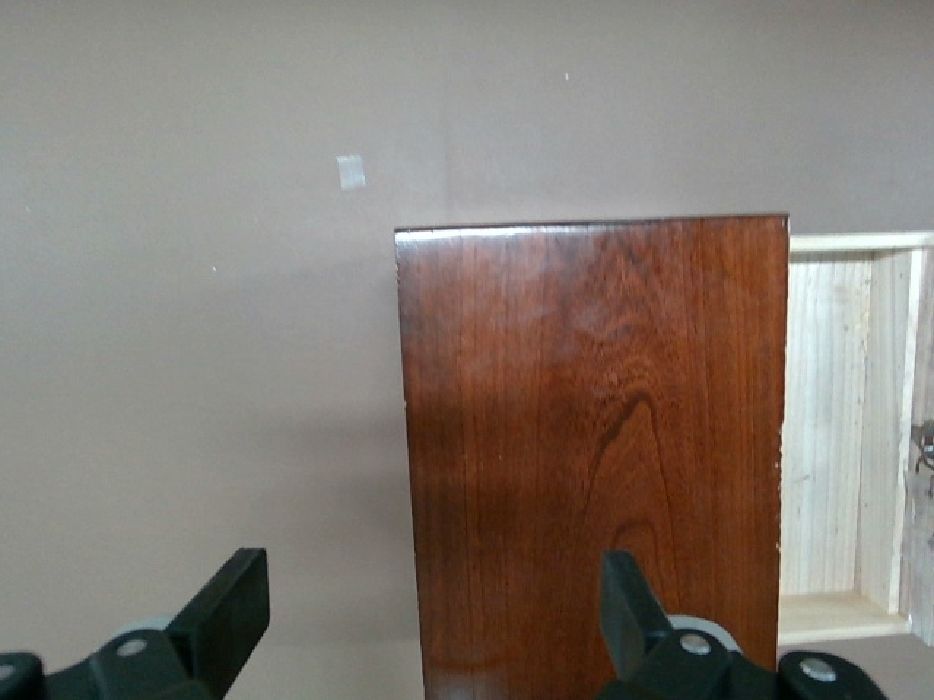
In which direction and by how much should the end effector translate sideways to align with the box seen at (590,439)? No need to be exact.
right by 0.09 m
